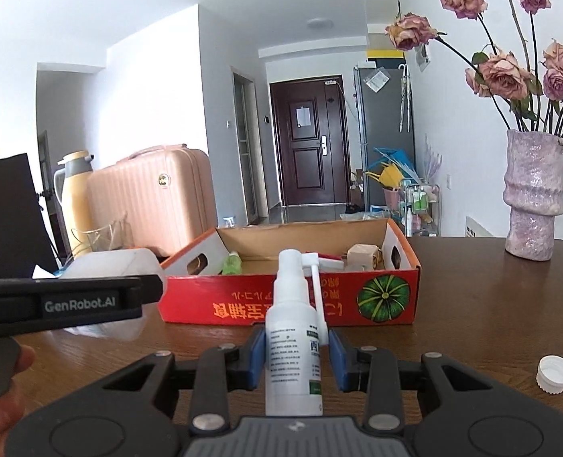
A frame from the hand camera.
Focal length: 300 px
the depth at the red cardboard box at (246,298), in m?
~0.332 metres
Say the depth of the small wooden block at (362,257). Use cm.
~45.6 centimetres
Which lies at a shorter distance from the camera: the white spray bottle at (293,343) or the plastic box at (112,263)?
the white spray bottle
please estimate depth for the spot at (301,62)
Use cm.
~431.2 centimetres
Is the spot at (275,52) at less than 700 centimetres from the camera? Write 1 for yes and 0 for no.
1
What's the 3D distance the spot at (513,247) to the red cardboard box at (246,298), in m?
~0.498 metres
